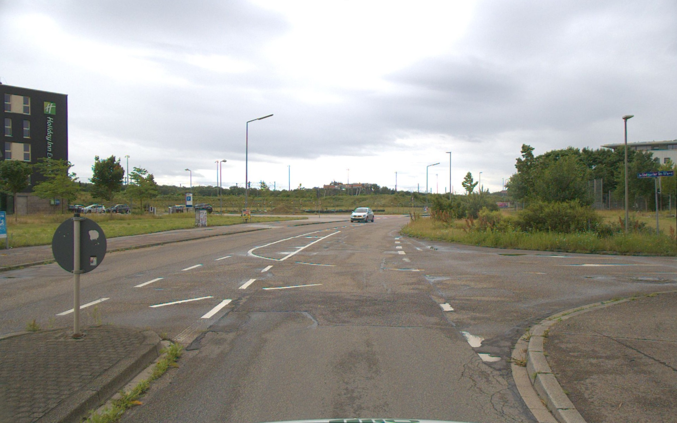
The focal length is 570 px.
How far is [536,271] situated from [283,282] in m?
6.68

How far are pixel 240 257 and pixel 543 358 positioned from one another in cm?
1363

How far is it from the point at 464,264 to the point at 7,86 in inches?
3022

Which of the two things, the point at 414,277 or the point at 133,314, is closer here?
the point at 133,314

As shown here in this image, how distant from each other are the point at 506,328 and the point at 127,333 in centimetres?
492

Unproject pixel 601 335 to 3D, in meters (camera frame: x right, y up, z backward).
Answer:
(3.01, -1.43, -6.67)

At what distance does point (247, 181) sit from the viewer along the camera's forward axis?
48.9 meters

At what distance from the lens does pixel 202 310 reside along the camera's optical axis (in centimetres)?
884

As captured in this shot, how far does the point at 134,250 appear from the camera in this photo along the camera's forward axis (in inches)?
808

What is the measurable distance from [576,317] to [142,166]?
64094 millimetres

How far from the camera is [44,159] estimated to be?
78167mm

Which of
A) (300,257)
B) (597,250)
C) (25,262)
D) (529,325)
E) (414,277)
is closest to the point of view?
(529,325)

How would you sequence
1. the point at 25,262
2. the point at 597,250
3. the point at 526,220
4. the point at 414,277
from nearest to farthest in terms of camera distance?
1. the point at 414,277
2. the point at 25,262
3. the point at 597,250
4. the point at 526,220

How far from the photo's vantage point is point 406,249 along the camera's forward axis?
2240 centimetres

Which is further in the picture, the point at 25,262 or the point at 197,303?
the point at 25,262

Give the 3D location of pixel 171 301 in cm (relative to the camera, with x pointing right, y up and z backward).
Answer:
(-291, -151, -962)

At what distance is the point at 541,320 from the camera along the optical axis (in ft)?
27.8

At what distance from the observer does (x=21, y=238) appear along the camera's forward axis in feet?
84.0

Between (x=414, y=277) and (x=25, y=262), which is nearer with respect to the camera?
(x=414, y=277)

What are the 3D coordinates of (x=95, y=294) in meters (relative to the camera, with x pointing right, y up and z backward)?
(-4.53, -1.49, -10.37)

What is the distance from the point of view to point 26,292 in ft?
34.9

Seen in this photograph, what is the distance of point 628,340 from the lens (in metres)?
6.44

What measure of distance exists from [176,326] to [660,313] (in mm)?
6992
